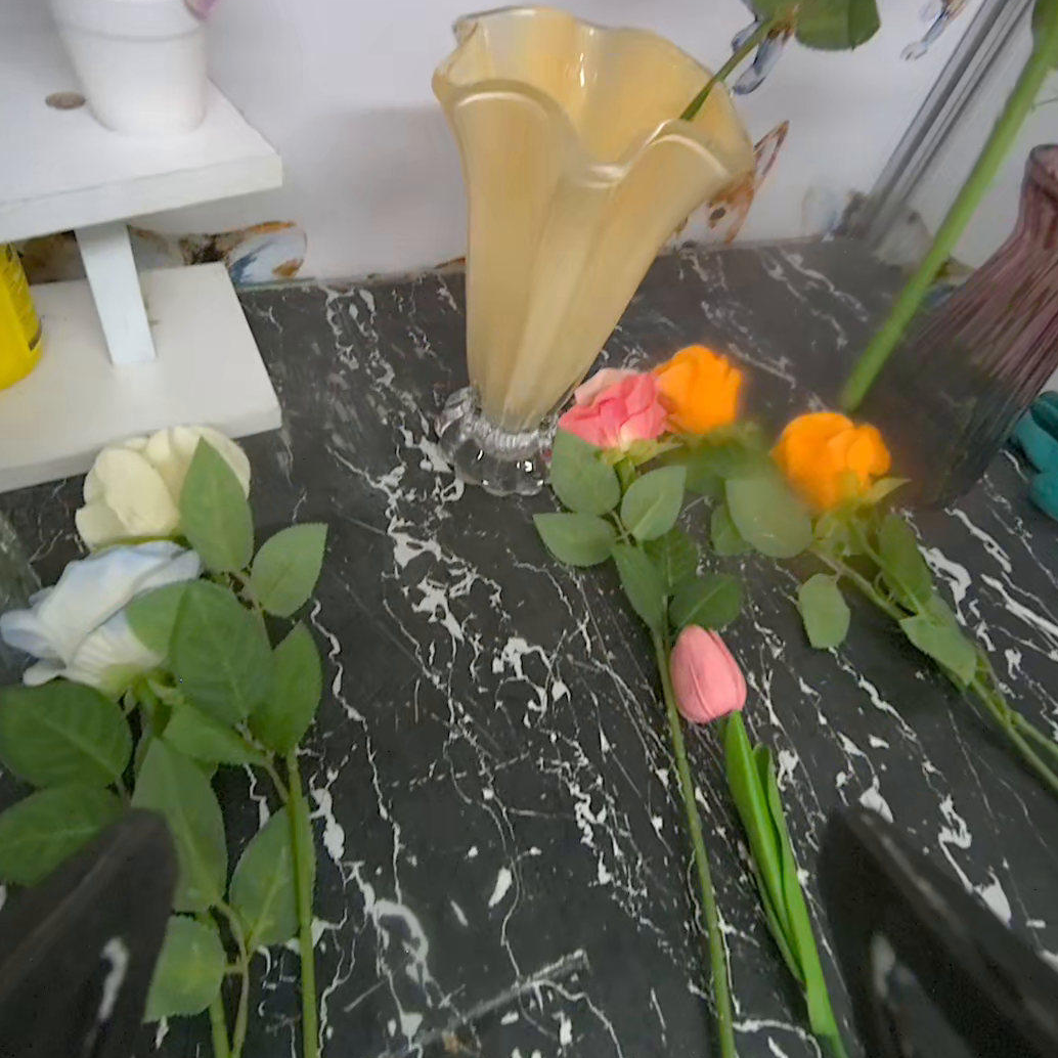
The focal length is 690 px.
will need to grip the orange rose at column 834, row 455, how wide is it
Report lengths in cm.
6.2 cm
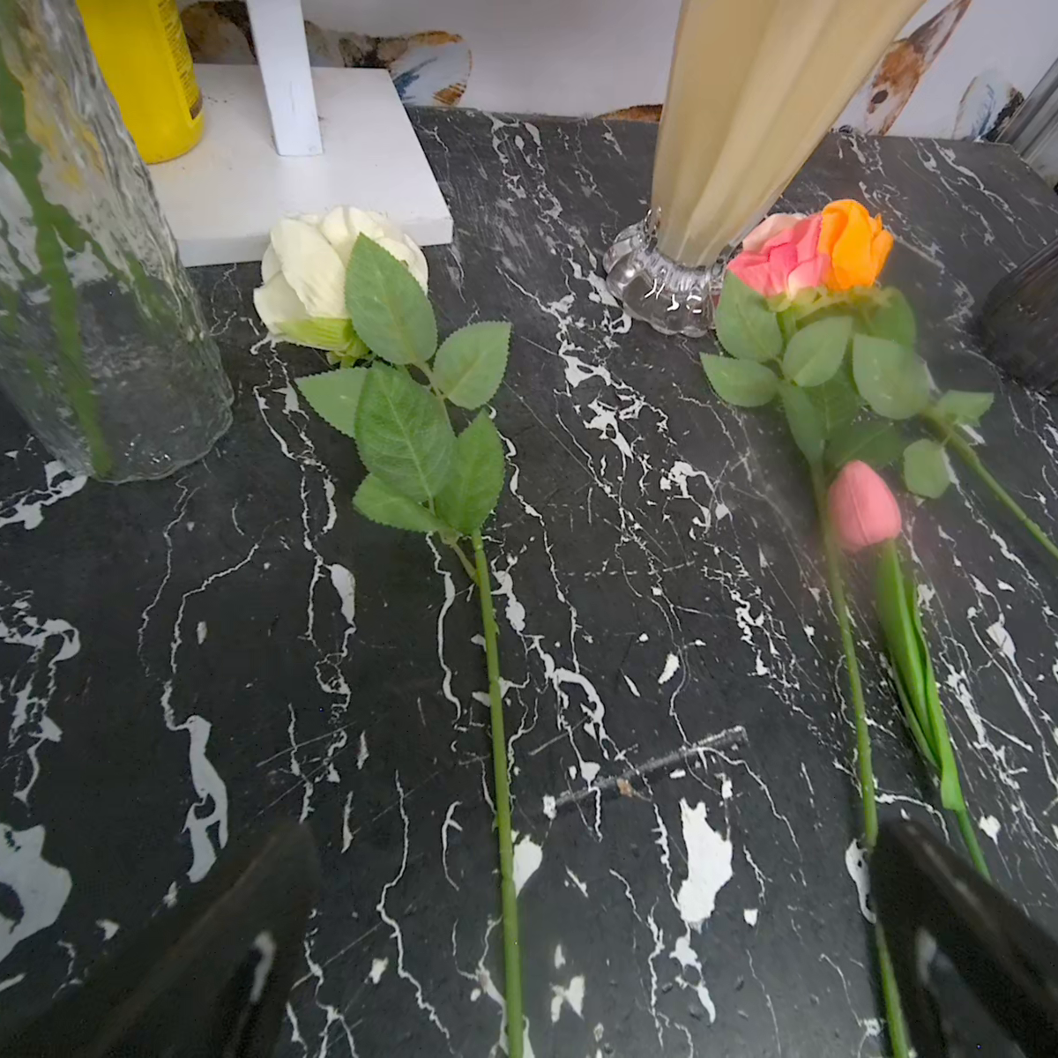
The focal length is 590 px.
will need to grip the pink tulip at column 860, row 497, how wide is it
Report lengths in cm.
3.3 cm
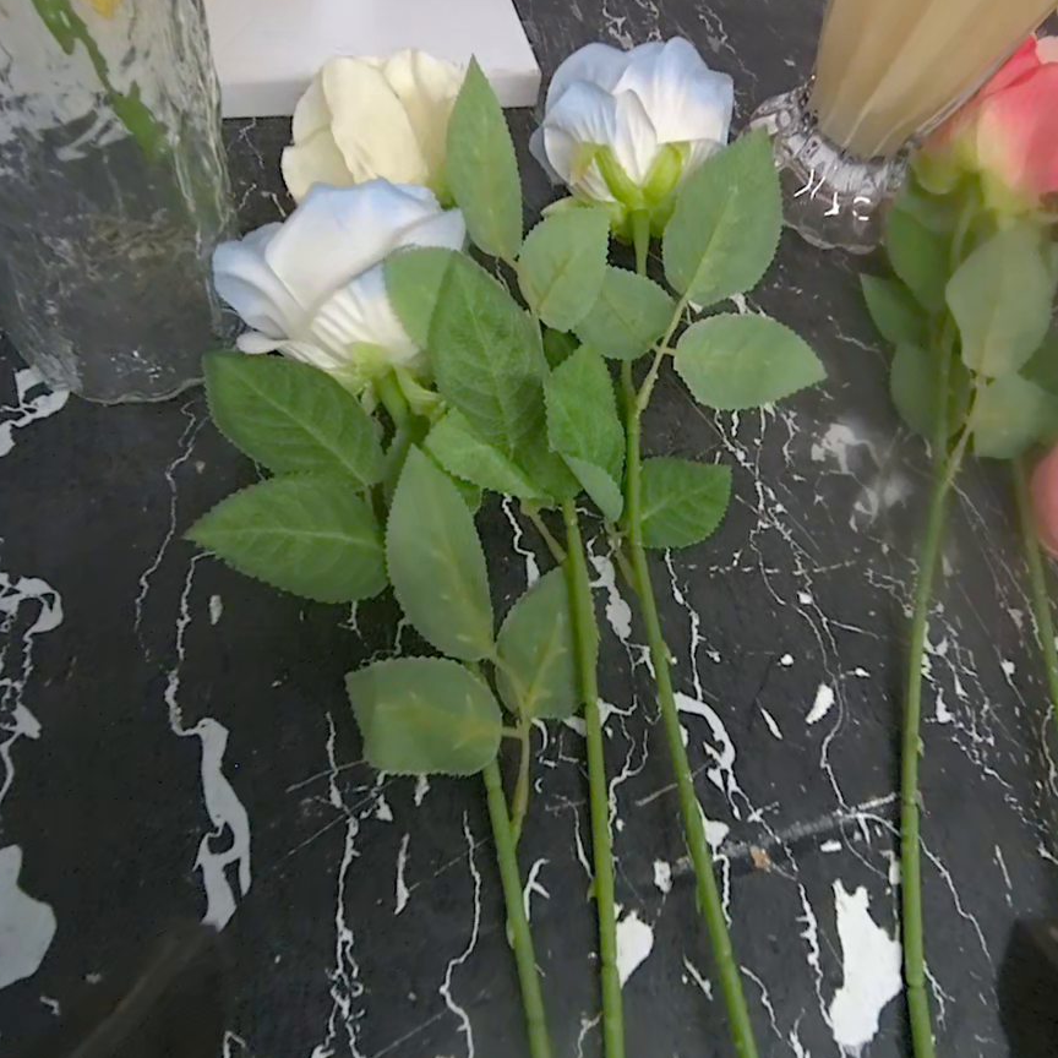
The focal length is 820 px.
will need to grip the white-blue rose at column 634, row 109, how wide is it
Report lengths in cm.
6.4 cm
